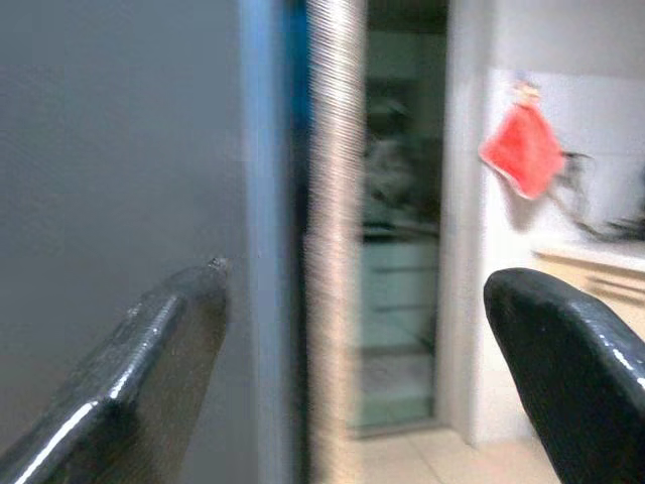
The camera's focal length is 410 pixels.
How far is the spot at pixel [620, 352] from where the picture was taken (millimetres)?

approximately 61 millimetres

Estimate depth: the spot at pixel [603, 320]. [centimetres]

approximately 6.7 centimetres

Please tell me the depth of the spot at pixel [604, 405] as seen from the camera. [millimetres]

approximately 61 millimetres

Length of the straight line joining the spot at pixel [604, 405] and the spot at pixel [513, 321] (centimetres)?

approximately 2.6 centimetres

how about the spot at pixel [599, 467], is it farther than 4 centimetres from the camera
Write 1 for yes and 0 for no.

1

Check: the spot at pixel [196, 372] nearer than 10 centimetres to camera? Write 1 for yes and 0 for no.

1

